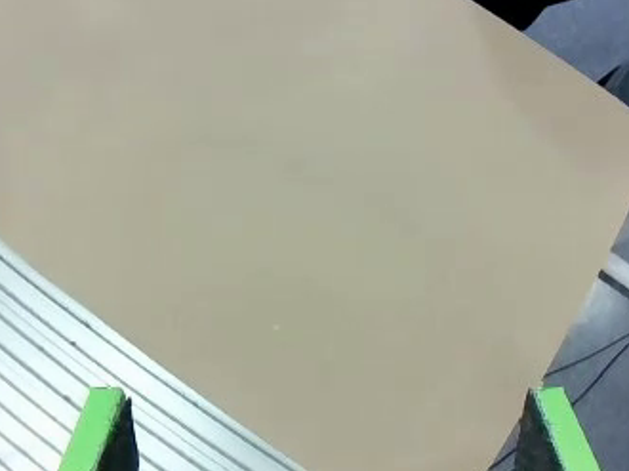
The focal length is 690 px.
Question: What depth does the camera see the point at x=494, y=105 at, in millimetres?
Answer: 819 mm.

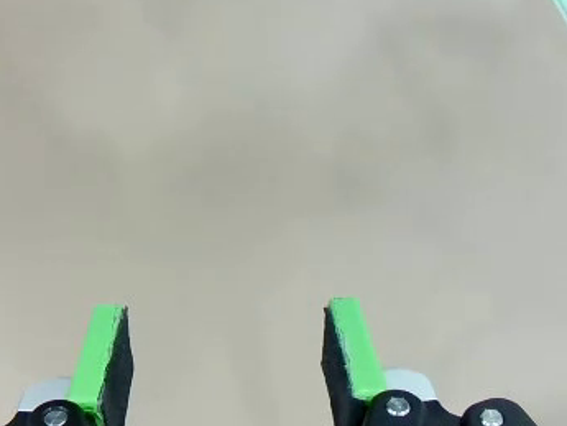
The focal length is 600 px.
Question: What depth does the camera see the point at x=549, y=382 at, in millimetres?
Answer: 358 mm.

